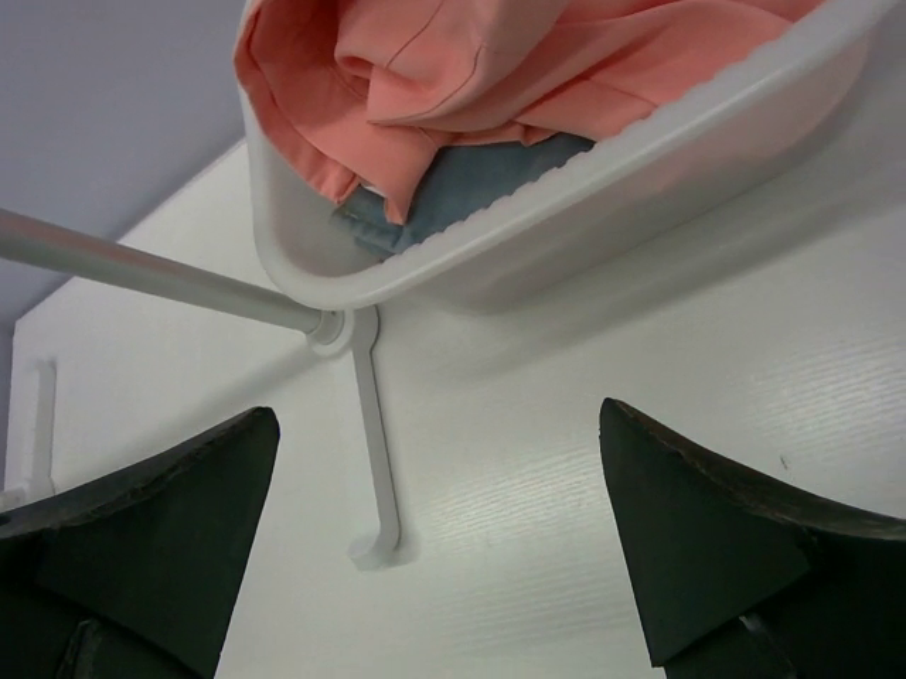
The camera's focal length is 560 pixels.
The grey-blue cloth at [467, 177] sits 7.6 in from the gripper's fingertips.
